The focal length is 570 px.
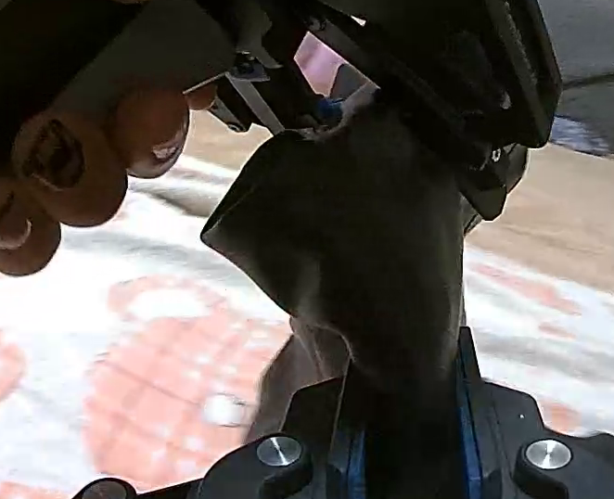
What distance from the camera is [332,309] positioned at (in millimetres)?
93

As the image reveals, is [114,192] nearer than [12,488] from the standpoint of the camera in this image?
Yes

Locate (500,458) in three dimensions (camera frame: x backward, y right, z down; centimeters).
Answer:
(-7.8, 2.8, 3.2)

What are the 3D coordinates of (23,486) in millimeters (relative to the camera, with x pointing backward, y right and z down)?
(-256, -155, 125)

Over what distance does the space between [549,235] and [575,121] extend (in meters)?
1.16

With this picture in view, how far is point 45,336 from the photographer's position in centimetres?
37.1

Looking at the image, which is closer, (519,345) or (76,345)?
(76,345)

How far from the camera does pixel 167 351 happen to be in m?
0.40

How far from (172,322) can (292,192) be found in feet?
1.19

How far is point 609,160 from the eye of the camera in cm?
158.0

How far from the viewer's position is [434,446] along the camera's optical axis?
0.10 metres

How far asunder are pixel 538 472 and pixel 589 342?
1.643ft

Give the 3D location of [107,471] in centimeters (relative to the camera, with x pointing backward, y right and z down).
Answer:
(-28.5, -11.4, 12.2)

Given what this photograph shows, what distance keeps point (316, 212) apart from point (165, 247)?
44.9 centimetres

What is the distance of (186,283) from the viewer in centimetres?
48.3

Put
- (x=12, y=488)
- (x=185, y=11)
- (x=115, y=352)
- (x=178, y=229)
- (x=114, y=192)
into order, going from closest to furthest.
(x=185, y=11)
(x=114, y=192)
(x=12, y=488)
(x=115, y=352)
(x=178, y=229)

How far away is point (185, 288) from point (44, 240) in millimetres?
388

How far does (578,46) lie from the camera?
1.70m

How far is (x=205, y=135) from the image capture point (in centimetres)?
90.3

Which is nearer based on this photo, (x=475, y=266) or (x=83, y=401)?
(x=83, y=401)

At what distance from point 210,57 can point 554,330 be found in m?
0.52

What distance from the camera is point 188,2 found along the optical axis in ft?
0.24

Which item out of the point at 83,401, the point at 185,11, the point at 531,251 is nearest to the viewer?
the point at 185,11
